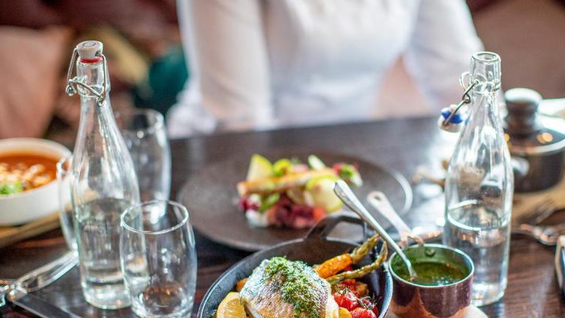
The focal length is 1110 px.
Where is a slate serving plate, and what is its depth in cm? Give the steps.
Location: (232, 222)
Edge pixels: (180, 201), (409, 185)
Apparent size = sqrt((409 - 180)^2 + (201 - 185)^2) = 230 px
Physical size: about 27.3 cm
Distance from the camera = focal length * physical size / apparent size = 1110 * 27.3 / 230 = 131.8 cm
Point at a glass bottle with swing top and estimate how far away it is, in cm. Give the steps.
Location: (98, 181)
Edge pixels: (92, 41), (105, 307)
Apparent size = sqrt((105 - 92)^2 + (307 - 41)^2) = 266 px
Physical size: about 27.8 cm
Distance from the camera = focal length * physical size / apparent size = 1110 * 27.8 / 266 = 116.0 cm
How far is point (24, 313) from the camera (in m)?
1.144
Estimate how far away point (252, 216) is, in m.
1.284
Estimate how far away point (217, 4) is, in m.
1.654
